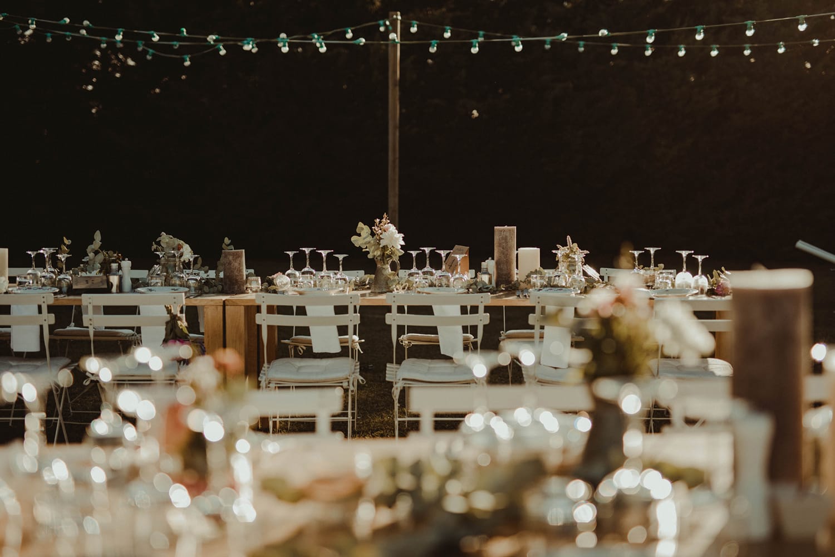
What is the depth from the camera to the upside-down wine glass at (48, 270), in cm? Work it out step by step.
Edges: (48, 247), (47, 286)
Real span parallel to the image plane ≈ 26.3 cm
Span in the image = √((48 − 47)² + (286 − 247)²) = 39 px
Focal length ≈ 810 px
Depth = focal length × real span ÷ span in the image = 810 × 26.3 ÷ 39 = 546.2 cm
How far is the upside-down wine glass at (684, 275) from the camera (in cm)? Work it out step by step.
Edges: (685, 250), (684, 288)
Real span parallel to the image plane ≈ 24.7 cm
Span in the image = √((685 − 684)² + (288 − 250)²) = 38 px
Depth = focal length × real span ÷ span in the image = 810 × 24.7 ÷ 38 = 526.5 cm
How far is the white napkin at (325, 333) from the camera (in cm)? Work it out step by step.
Edges: (320, 305), (327, 353)
Real span parallel to the image plane ≈ 35.0 cm
Span in the image = √((327 − 320)² + (353 − 305)²) = 49 px
Depth = focal length × real span ÷ span in the image = 810 × 35.0 ÷ 49 = 578.6 cm
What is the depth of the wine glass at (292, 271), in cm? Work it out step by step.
Edges: (290, 250), (294, 286)
Real span parallel to the image plane ≈ 24.3 cm
Span in the image = √((294 − 290)² + (286 − 250)²) = 36 px
Depth = focal length × real span ÷ span in the image = 810 × 24.3 ÷ 36 = 546.8 cm
